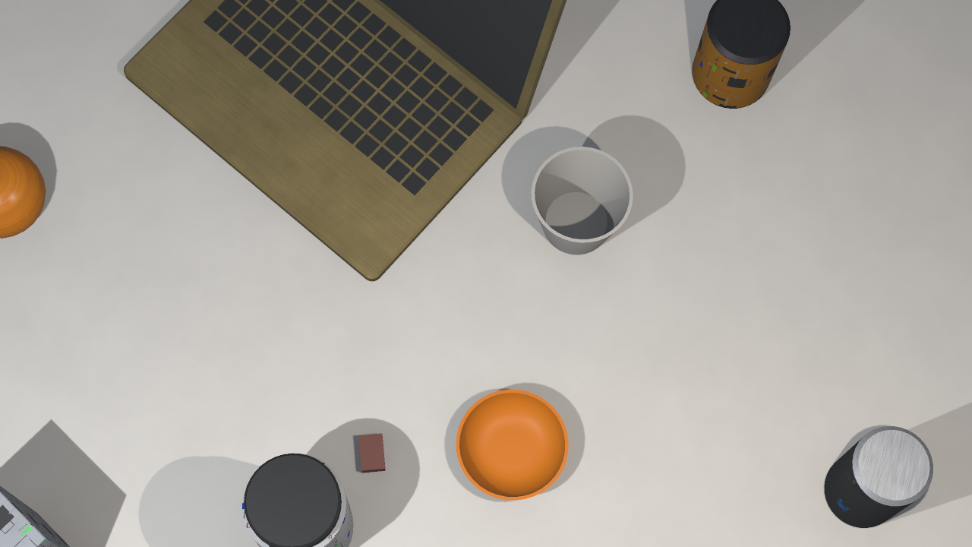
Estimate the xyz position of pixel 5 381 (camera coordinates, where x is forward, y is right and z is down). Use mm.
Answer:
(1561, -425, 95)

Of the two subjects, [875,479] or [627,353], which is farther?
[627,353]

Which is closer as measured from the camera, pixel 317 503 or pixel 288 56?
pixel 317 503

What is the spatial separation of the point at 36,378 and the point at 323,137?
1.102ft

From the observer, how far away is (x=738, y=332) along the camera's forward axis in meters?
1.59

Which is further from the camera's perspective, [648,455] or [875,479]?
[648,455]

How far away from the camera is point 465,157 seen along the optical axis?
1.62m

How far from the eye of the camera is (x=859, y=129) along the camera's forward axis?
1.65 meters

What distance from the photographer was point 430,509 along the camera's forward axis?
153.5cm

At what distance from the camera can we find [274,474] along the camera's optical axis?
55.25 inches

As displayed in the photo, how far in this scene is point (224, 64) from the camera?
1.64m

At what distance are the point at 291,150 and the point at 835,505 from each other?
58.1 centimetres

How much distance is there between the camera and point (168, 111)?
5.345 ft

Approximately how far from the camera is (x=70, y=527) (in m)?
1.52

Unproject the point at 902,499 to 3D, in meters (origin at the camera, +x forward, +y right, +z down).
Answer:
(1.423, 0.336, 0.182)

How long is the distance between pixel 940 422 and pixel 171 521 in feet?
2.24

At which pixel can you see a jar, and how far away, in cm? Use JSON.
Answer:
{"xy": [297, 504], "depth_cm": 139.7}

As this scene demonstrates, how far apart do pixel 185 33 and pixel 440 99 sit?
24.7 centimetres

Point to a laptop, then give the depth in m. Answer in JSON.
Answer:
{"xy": [351, 102], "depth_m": 1.632}
